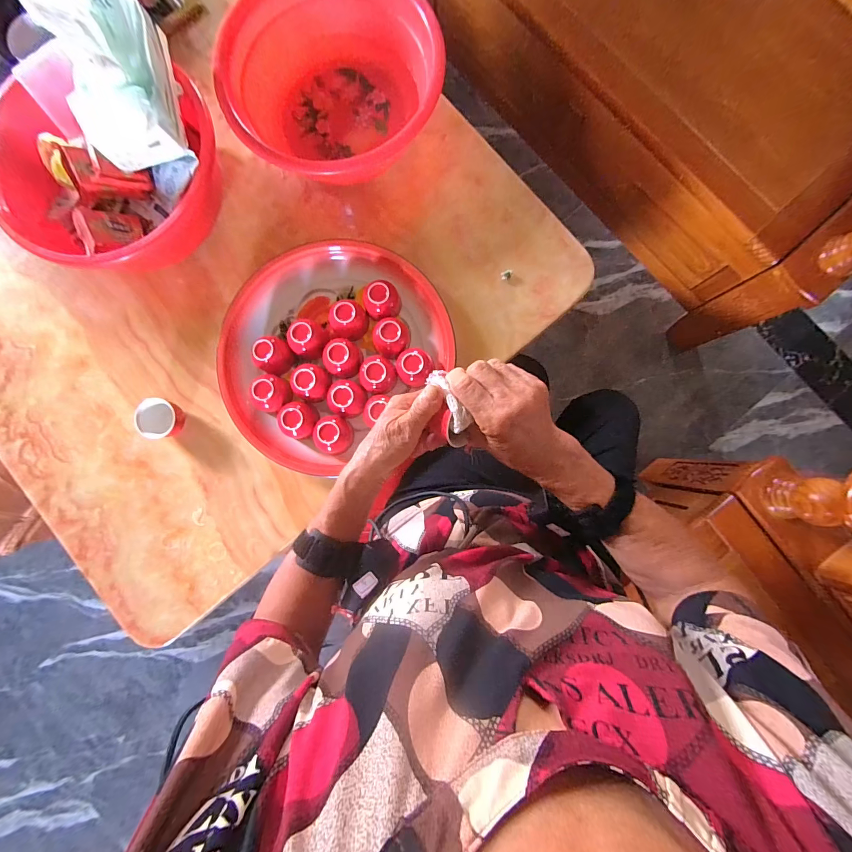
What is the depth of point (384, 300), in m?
0.517
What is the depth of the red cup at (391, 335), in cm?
53.2
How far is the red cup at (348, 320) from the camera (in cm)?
53.8
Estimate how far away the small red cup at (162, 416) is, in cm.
53.0
